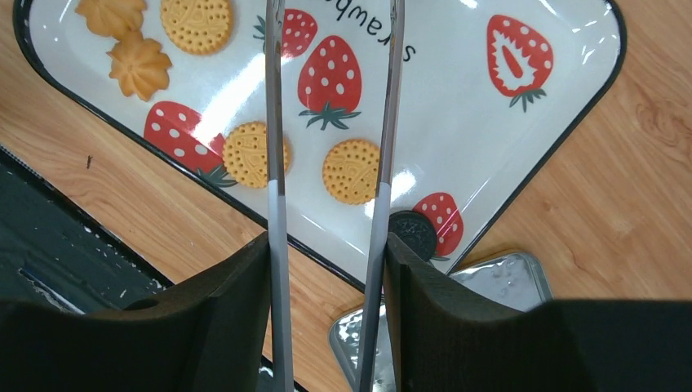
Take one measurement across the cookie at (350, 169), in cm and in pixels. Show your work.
True span: about 4.8 cm
Edges: (347, 203), (353, 139)
Span in the image = sqrt((353 - 347)^2 + (203 - 139)^2) = 64 px
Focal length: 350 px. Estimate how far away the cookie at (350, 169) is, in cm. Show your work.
Distance = focal length * true span / span in the image = 350 * 4.8 / 64 = 26.2 cm
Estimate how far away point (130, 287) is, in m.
0.29
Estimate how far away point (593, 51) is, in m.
0.24
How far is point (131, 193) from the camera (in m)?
0.27
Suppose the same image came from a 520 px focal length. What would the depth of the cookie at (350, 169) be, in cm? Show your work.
Distance = focal length * true span / span in the image = 520 * 4.8 / 64 = 39.0 cm
